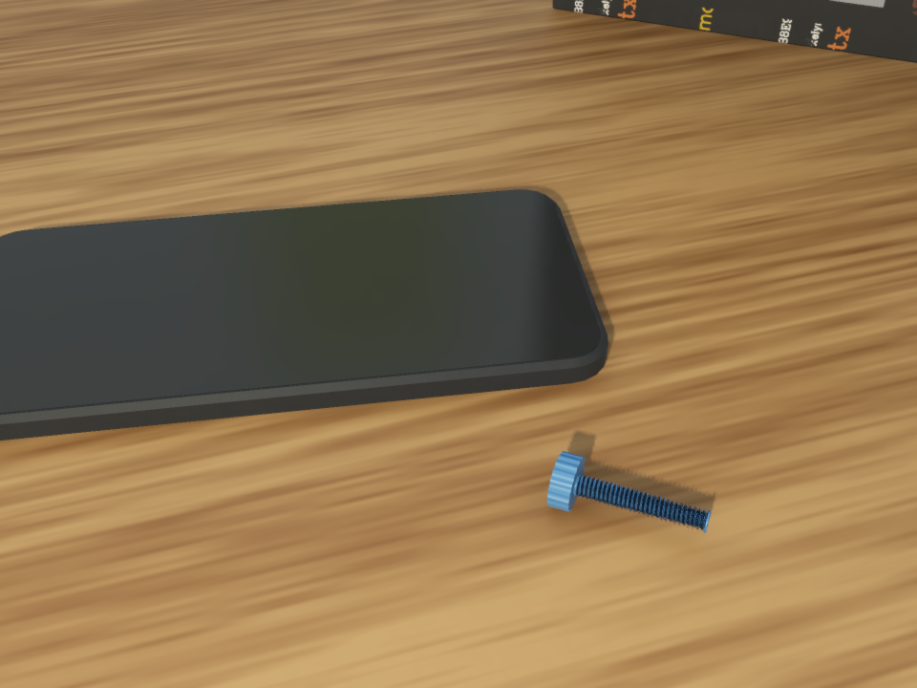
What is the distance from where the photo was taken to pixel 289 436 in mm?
239

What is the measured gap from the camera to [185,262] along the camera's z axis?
0.906 feet

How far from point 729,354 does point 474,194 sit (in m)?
0.088

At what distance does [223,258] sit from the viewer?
277 millimetres

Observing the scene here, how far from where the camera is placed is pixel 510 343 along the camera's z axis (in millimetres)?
250

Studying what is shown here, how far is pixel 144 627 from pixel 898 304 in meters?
0.202

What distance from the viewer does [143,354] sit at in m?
0.249

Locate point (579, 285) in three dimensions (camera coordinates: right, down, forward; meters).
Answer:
(0.031, -0.015, 0.267)

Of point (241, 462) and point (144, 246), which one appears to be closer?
point (241, 462)

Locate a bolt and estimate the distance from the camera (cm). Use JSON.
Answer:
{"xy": [583, 486], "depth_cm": 21.7}

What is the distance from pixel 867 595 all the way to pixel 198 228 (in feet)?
0.632

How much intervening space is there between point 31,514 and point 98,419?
0.085 ft

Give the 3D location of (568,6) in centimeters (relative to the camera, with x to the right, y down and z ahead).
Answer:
(4.4, -13.5, 41.3)

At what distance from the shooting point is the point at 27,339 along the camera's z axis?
253 millimetres

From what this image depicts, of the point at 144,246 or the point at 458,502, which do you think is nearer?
the point at 458,502

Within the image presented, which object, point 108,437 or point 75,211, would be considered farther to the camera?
point 75,211

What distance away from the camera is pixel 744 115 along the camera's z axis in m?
0.350

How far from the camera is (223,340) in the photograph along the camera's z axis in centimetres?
25.2
